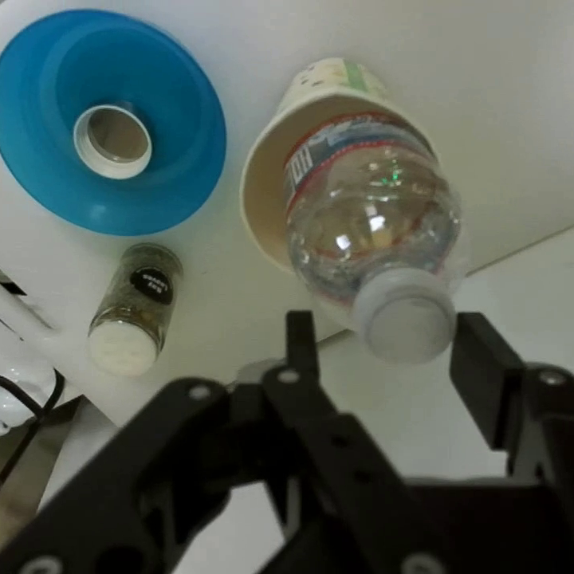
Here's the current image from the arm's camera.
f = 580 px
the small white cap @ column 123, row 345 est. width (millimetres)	38
